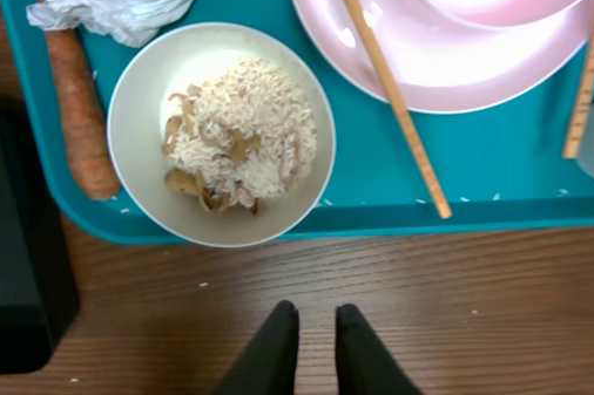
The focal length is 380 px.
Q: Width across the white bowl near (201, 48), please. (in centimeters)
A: 12.0 cm.
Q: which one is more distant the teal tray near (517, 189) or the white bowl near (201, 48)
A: The teal tray.
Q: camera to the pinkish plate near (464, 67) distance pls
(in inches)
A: 9.1 in.
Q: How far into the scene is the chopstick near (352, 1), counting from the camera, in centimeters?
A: 19.8 cm.
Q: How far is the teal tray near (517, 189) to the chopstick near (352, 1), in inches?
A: 6.6 in.
